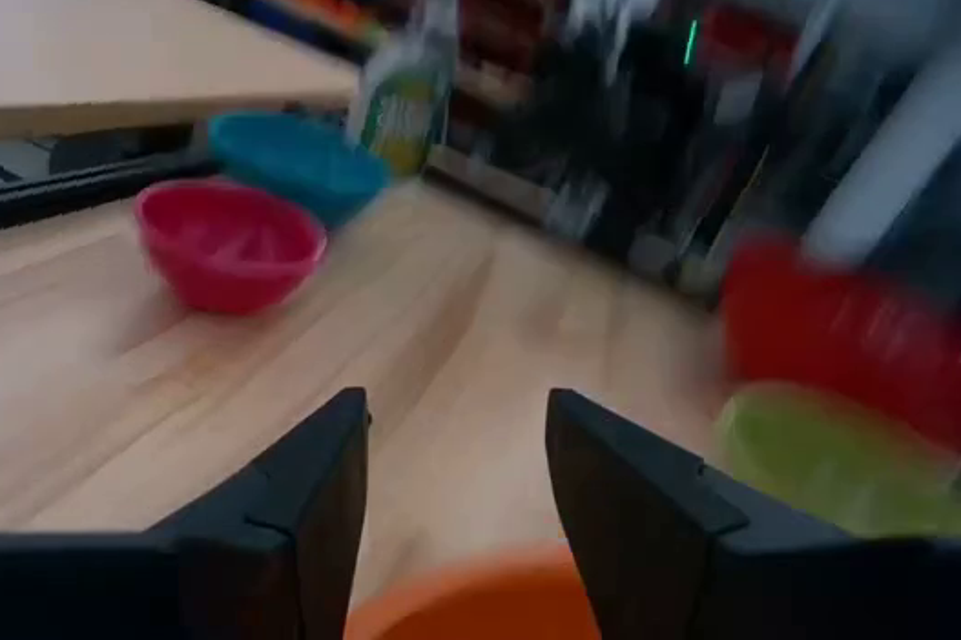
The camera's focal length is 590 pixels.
**Question:** In order to align with the orange bowl at pixel x=511, y=595, should the arm translate left or right? Reply in plain English.
**Answer:** The lateral correction needed for the orange bowl at pixel x=511, y=595 is to the right.

**Question:** Compute the depth of the orange bowl at pixel x=511, y=595 in camera coordinates. No need to be exact. Reply in plain English.
**Answer:** The orange bowl at pixel x=511, y=595 lies at roughly 163 mm from the camera.

**Question:** Where does the orange bowl at pixel x=511, y=595 lie vertically with respect to the gripper's line of approach, according to the wrist camera? No need to be exact. Reply in plain English.
**Answer:** To line the gripper up with the orange bowl at pixel x=511, y=595 in its own frame, it must move 72 mm down.

